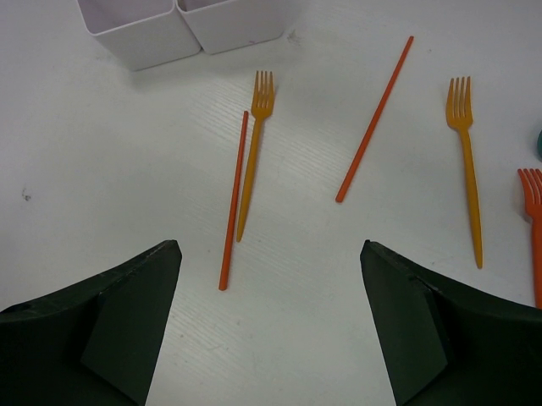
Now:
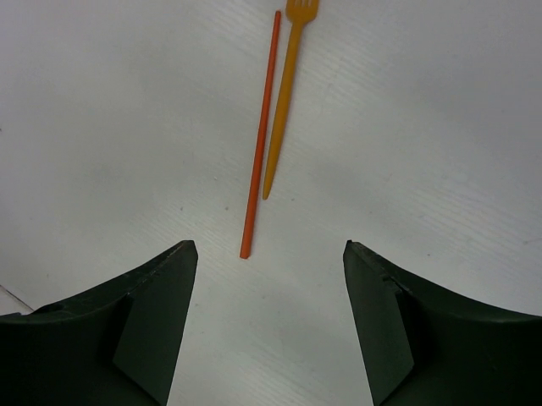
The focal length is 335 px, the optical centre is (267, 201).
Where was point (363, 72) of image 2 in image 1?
[305, 148]
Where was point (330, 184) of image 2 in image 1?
[287, 228]
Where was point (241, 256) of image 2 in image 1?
[220, 289]
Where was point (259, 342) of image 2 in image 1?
[235, 366]
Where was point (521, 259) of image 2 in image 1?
hidden
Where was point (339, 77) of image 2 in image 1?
[289, 152]
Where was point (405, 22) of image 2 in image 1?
[330, 116]
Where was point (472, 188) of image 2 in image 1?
[389, 225]
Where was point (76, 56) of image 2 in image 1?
[99, 142]
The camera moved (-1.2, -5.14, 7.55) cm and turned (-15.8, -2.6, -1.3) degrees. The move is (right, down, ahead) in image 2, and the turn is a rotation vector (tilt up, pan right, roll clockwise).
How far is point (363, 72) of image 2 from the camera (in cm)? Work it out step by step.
In image 1: (305, 148)
Lens distortion: small
Corrected for the turn = (305, 148) rotated by (15.8, 2.6, 1.3) degrees = (327, 47)
Parallax in x = 327 − 363 = -36 px
Pixels from centre = 327 − 267 = 60 px
Depth = (focal length × move right − pixels from centre × move ahead) ÷ parallax = (335 × (-1.2) − 60 × 7.55) ÷ (-36) = (-402 − 453) ÷ (-36) = -855 ÷ (-36) = 23.8 cm
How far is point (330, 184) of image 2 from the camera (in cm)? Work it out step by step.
In image 1: (287, 228)
Lens distortion: small
Corrected for the turn = (287, 228) rotated by (15.8, 2.6, 1.3) degrees = (303, 135)
Parallax in y = 135 − 184 = -49 px
Pixels from centre = 135 − 201 = -66 px
Depth = (focal length × move down − pixels from centre × move ahead) ÷ parallax = (335 × (-5.14) − (-66) × 7.55) ÷ (-49) = (-1721.9 − (-498.3)) ÷ (-49) = -1223.6 ÷ (-49) = 25.0 cm
